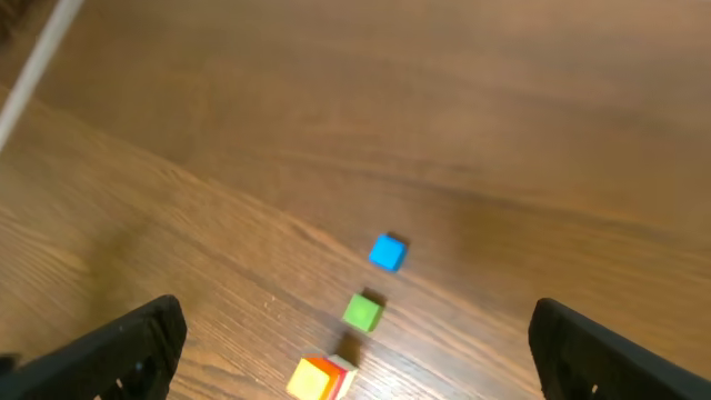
**How far must you still advance to be level with the blue cube at column 387, row 252 (mm)? Just the number.**
212

**left or right for the blue cube at column 387, row 252**
right

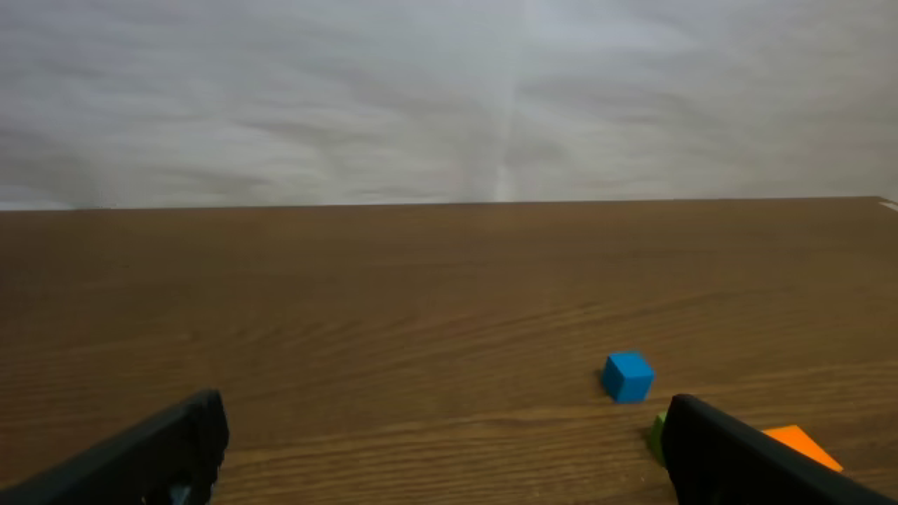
**How far must you still advance to be level with the blue cube at column 627, row 375 (mm)? Just the number.**
200

**left or right for the blue cube at column 627, row 375**
right

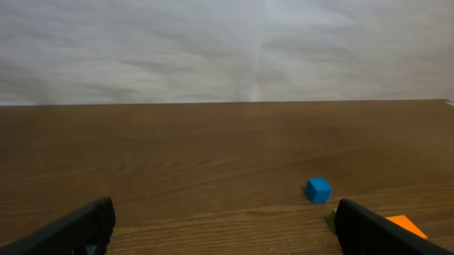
**How far must you still advance to be level with the blue cube at column 318, row 190 (mm)? Just the number.**
198

**left or right for the blue cube at column 318, row 190**
right

